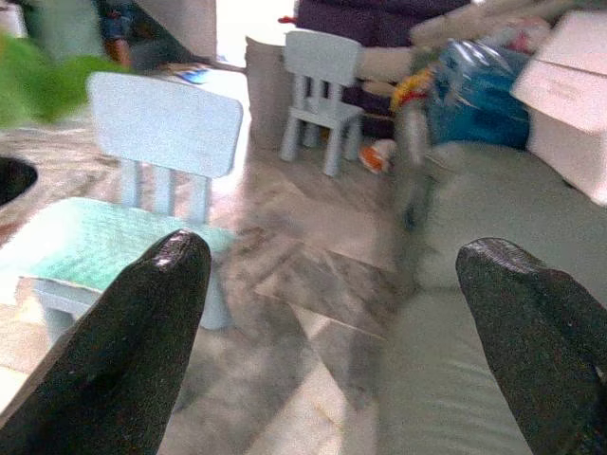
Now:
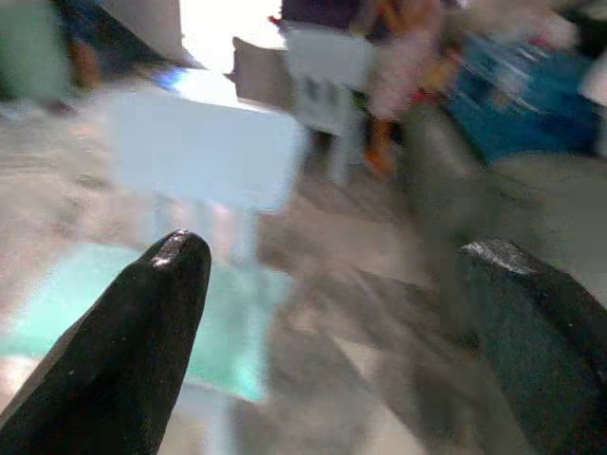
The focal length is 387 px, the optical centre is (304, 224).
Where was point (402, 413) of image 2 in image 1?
[335, 370]
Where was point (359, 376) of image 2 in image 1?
[305, 337]
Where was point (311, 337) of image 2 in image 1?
[269, 301]
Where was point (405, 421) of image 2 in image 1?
[335, 376]
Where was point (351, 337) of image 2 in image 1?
[305, 305]
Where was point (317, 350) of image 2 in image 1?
[272, 312]
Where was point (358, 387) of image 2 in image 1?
[301, 345]
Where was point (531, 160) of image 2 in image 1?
[459, 149]
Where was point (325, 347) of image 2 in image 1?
[280, 310]
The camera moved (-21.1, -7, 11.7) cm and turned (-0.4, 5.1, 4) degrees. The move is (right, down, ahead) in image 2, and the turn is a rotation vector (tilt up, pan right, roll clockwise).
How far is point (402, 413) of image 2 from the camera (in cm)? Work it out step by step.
In image 1: (335, 370)
Lens distortion: small
Without the rotation = (335, 370) rotated by (0.4, -5.1, -4) degrees = (310, 365)
Shift in x = 310 - 402 = -92 px
Pixels from centre = 310 - 304 = 6 px
Depth = (focal length * move right - pixels from centre * move ahead) / shift = (387 * (-21.1) - 6 * 11.7) / (-92) = (-8165.7 - 70.2) / (-92) = -8235.9 / (-92) = 89.5 cm
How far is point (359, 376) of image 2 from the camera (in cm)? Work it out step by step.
In image 1: (305, 337)
Lens distortion: small
Without the rotation = (305, 337) rotated by (0.4, -5.1, -4) degrees = (278, 335)
Shift in x = 278 - 359 = -81 px
Pixels from centre = 278 - 304 = -26 px
Depth = (focal length * move right - pixels from centre * move ahead) / shift = (387 * (-21.1) - (-26) * 11.7) / (-81) = (-8165.7 - (-304.2)) / (-81) = -7861.5 / (-81) = 97.1 cm
